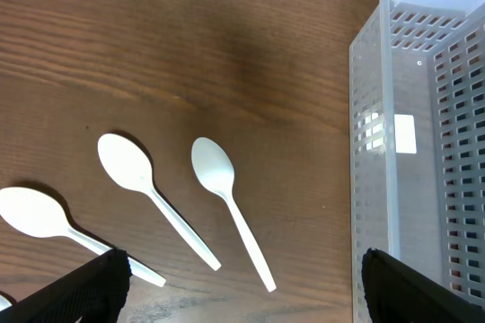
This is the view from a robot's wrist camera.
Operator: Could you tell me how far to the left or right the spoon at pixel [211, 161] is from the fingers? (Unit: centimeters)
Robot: 3.1 cm to the left to line up with the spoon at pixel [211, 161].
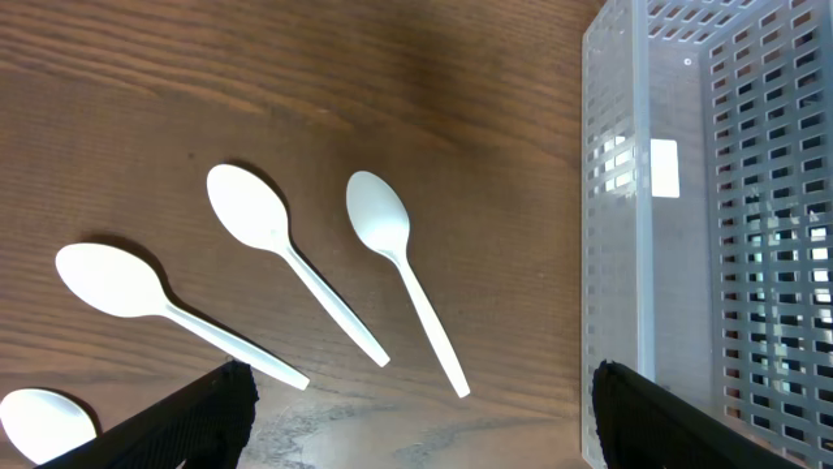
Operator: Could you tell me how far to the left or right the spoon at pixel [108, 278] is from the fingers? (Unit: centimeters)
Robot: 19.4 cm to the left to line up with the spoon at pixel [108, 278].
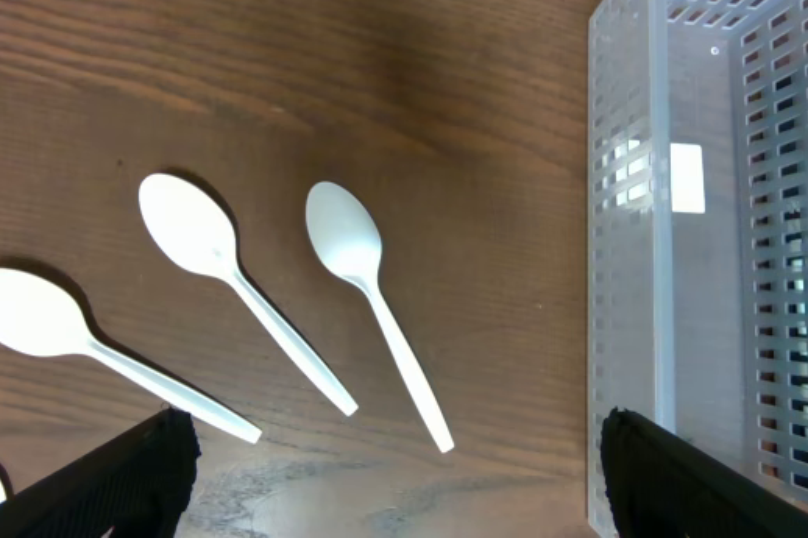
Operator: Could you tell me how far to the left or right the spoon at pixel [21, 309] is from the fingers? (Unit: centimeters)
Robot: 19.4 cm to the left to line up with the spoon at pixel [21, 309].
